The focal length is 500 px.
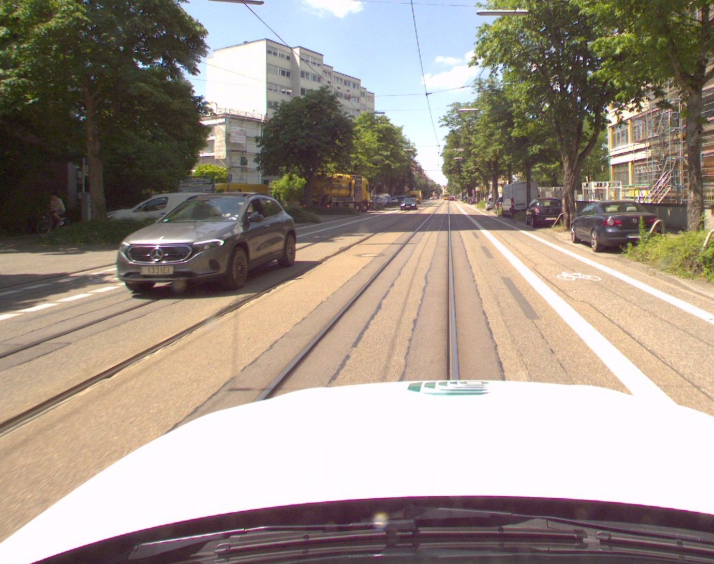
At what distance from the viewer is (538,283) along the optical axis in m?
8.35

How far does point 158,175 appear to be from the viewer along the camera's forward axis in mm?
26750

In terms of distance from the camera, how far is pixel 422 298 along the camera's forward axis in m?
7.64

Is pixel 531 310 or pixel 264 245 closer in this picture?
pixel 531 310

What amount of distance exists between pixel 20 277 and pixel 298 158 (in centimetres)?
3476

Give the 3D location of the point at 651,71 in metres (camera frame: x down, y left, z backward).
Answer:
(-5.08, -7.32, -10.81)

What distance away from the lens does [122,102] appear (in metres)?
19.6

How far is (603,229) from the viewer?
12.6 metres

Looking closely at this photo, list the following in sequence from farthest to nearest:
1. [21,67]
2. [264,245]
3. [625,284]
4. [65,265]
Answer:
[21,67]
[65,265]
[264,245]
[625,284]

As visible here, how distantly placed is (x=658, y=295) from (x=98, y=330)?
300 inches

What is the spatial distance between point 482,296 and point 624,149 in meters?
47.3

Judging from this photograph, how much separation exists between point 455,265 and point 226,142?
57.6m

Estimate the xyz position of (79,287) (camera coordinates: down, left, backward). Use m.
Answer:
(0.00, 4.87, -10.22)

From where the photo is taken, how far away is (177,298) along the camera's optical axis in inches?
336

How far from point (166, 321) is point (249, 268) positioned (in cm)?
262

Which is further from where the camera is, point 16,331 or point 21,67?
point 21,67

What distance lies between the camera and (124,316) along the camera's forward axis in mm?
7407

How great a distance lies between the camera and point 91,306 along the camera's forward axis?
8333 mm

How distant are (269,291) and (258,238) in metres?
1.40

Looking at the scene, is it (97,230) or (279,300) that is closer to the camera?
(279,300)

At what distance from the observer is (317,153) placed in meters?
41.9

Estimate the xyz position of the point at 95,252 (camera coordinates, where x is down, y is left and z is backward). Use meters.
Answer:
(-1.02, 7.52, -16.47)

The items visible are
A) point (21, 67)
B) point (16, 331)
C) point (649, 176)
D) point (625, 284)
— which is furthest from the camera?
point (649, 176)
